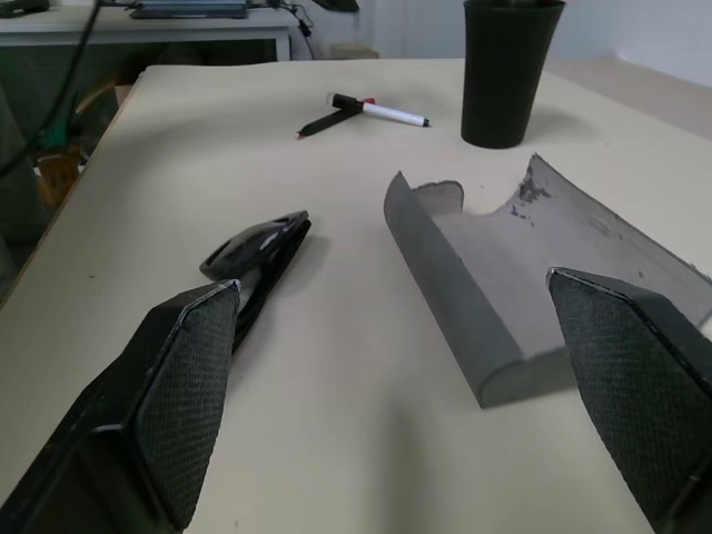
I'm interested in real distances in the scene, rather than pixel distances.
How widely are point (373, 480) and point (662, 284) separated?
0.147m

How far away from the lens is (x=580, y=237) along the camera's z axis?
24.4cm

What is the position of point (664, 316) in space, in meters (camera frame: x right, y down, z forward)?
(0.049, 0.007, 0.069)

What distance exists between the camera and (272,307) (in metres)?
0.254

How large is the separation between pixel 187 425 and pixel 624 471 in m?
0.073

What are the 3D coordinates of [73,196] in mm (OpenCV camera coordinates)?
(-233, -61, 364)

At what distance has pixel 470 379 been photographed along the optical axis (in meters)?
0.182

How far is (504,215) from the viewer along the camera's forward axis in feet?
0.982

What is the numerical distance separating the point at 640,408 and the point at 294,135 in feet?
1.459

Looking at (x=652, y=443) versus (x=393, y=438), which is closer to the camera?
(x=652, y=443)

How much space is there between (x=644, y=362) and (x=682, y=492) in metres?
0.018

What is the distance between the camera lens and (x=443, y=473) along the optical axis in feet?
0.568

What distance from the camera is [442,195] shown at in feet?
0.975

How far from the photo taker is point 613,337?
77mm

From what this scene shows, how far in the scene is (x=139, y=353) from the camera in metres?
0.065

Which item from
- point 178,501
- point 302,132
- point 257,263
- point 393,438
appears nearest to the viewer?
point 178,501

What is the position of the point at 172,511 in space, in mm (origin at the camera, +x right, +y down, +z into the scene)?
(-27, 36, 65)

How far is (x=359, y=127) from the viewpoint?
0.490 meters

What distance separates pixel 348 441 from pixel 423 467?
1.26 inches

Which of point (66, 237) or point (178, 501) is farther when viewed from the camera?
point (66, 237)

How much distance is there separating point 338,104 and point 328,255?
27.4 centimetres

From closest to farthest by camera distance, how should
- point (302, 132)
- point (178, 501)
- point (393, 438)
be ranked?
point (178, 501) → point (393, 438) → point (302, 132)

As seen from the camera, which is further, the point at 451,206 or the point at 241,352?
the point at 451,206
